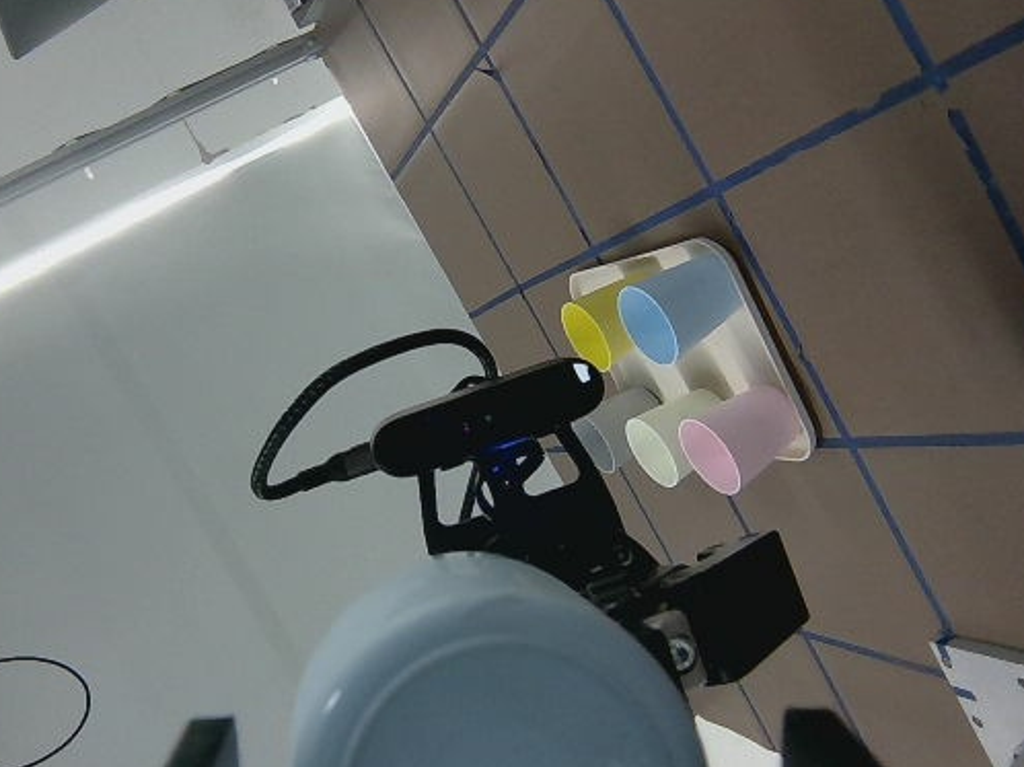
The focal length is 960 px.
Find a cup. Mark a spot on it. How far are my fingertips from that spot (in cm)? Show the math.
Where the fingertips would meet: at (504, 741), depth: about 16.0 cm
Cup: at (739, 436), depth: about 81.2 cm
Ahead = object depth - fingertip depth = 81.2 - 16.0 = 65.2 cm
Right of the fingertips: about 24.7 cm
Down from the fingertips: about -2.4 cm
Straight-line distance = sqrt(ahead^2 + right^2 + down^2) = sqrt(65.2^2 + 24.7^2 + (-2.4)^2) = 69.8 cm
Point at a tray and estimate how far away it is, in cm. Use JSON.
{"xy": [739, 356], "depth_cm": 86.8}
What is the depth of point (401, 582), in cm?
16.5
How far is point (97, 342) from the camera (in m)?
2.414
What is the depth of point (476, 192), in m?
1.202
